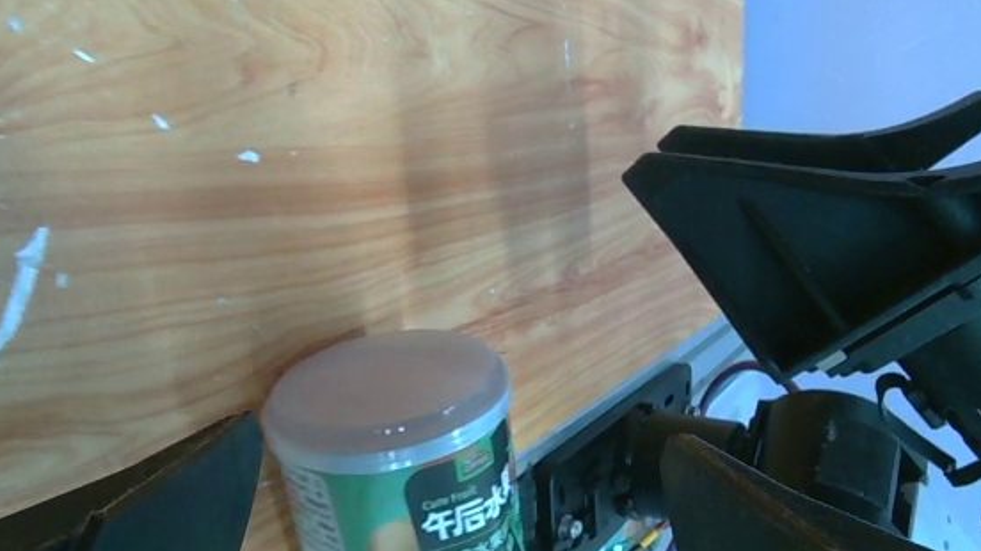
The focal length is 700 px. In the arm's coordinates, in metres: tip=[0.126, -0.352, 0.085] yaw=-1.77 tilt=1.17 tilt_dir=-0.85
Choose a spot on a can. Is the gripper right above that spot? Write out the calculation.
Can: at (386, 427)
Where the gripper would land: (366, 430)
Error right in the image ~ 0.004 m
Error up in the image ~ 0.001 m
Image right, in the arm's axes = (cos(yaw), sin(yaw)) = (cos(-1.77), sin(-1.77)) = (-0.198, -0.980)
Image up, in the arm's axes = (-sin(yaw), cos(yaw)) = (0.980, -0.198)
Move = error right * image right + error up * image up = 0.004 * (-0.198, -0.980) + 0.001 * (0.980, -0.198) = (0.000, -0.004) m
Goal = tip + move = (0.126, -0.352) + (0.000, -0.004) = (0.126, -0.356) m
Length of the move = sqrt(0.000**2 + (-0.004)**2) = 0.004 m
Lined up (within 0.02 m)? 0.004 < 0.02, so yes
